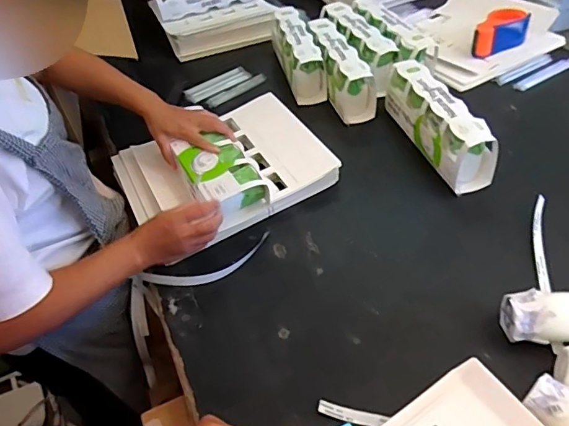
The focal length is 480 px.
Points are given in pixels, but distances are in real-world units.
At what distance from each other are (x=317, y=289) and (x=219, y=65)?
716mm

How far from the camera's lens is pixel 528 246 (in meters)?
0.68

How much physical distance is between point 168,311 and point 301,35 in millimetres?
624

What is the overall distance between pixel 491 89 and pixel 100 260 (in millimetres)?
799

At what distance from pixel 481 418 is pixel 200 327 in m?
0.35

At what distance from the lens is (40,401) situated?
1398mm

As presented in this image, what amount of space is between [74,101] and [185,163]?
1.472ft

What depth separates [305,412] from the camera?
1.807 ft

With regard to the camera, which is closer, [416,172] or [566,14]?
[416,172]

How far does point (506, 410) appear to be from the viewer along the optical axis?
49.0 cm

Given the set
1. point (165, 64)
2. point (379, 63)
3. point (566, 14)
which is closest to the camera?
point (379, 63)

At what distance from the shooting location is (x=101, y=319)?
688 mm

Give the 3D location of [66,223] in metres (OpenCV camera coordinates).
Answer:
(-0.281, 0.014, 0.619)

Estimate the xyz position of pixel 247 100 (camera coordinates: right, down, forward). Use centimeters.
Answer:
(-7.6, -22.7, 97.2)

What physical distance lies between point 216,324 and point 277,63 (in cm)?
66.2

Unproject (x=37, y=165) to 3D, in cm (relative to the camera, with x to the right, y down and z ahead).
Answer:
(-27.4, -5.3, 53.4)

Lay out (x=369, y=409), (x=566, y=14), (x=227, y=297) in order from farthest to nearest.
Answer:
(x=566, y=14) → (x=227, y=297) → (x=369, y=409)

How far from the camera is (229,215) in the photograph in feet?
2.37

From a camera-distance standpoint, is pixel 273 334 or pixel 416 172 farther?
pixel 416 172

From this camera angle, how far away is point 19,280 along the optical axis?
0.47m

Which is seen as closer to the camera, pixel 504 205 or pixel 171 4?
pixel 504 205

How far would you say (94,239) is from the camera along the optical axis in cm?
66.1

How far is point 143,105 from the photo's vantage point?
30.23 inches
